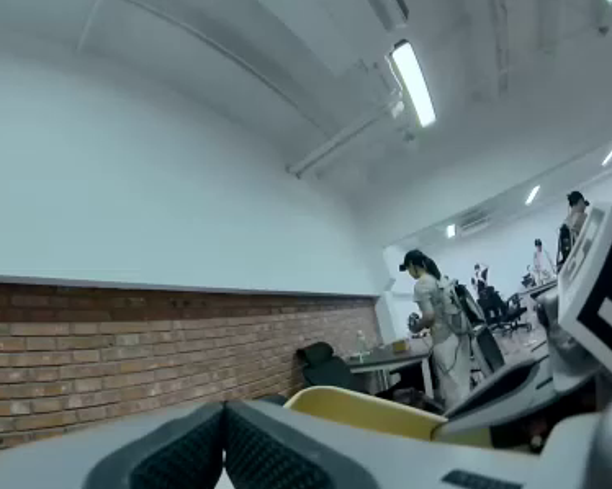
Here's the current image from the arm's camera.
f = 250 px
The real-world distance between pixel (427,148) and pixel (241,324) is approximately 3.9 metres.
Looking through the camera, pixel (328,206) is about 3.2 metres away.
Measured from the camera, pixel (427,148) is 3.9 metres away.
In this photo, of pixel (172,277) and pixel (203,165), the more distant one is pixel (203,165).
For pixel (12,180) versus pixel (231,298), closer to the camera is pixel (12,180).
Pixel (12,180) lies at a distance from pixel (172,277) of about 0.8 metres.
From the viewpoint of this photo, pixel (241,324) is 1.4 metres away.
